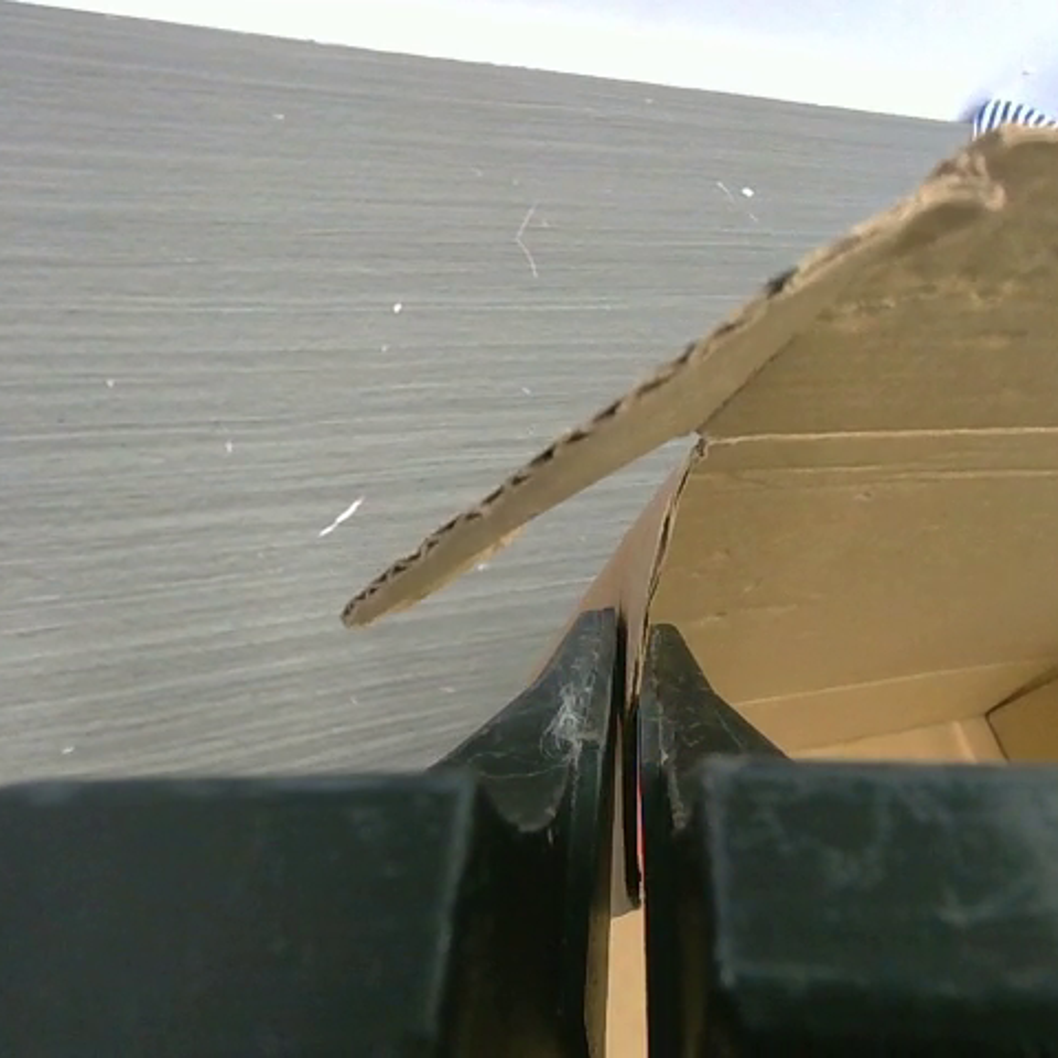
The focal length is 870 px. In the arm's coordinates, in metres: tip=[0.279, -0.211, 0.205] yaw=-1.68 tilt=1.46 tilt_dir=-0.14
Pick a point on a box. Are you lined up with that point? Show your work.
Box: pixel (1001, 501)
Spot straight below the gripper: (445, 862)
Gap right in the picture ≈ 0.090 m
Gap up in the picture ≈ 0.046 m
Picture right, in the arm's axes = (cos(yaw), sin(yaw)) = (cos(-1.68), sin(-1.68)) = (-0.109, -0.994)
Picture up, in the arm's axes = (-sin(yaw), cos(yaw)) = (0.994, -0.109)
Move = gap right * picture right + gap up * picture up = 0.090 * (-0.109, -0.994) + 0.046 * (0.994, -0.109) = (0.036, -0.094) m
New position = tip + move = (0.279, -0.211) + (0.036, -0.094) = (0.315, -0.305) m
Distance to move = sqrt(0.036^2 + (-0.094)^2) = 0.101 m
Lined up (within 0.02 m)? 0.101 >= 0.02, so no
